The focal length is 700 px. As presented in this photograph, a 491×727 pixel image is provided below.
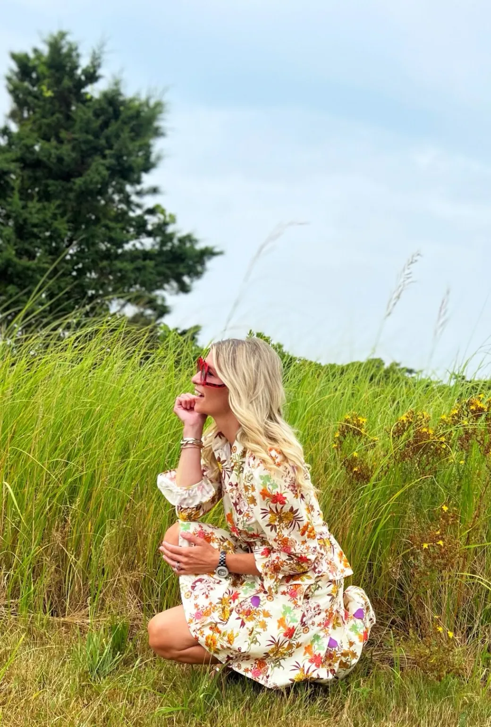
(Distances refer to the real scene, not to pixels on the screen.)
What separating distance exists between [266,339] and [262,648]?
59.7 inches

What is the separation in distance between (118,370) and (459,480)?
7.52 feet

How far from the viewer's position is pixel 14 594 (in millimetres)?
3457

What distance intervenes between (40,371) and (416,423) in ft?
7.63

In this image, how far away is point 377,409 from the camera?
4.30m

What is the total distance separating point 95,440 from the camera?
3.73 m

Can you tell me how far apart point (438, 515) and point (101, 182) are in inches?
579

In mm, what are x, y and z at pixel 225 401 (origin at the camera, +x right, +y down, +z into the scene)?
(-73, 140, 2613)

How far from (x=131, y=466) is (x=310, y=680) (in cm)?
151

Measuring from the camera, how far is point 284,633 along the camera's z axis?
2.45 metres

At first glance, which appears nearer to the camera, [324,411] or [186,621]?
[186,621]

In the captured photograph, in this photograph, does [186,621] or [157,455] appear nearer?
[186,621]

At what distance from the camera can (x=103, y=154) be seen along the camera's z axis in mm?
17094

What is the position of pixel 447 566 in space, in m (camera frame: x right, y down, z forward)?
(0.83, 0.83, 2.87)

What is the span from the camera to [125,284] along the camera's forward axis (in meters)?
15.8

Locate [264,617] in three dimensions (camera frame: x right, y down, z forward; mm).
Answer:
(67, 893, 2465)

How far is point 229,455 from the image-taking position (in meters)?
2.66

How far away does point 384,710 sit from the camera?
2607 millimetres

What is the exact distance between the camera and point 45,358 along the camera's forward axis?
4.55m

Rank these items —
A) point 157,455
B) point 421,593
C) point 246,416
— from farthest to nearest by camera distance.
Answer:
point 157,455 > point 421,593 > point 246,416

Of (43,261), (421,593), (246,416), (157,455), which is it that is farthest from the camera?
(43,261)

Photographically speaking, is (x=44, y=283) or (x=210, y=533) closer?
(x=210, y=533)

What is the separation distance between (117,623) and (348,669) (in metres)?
1.00
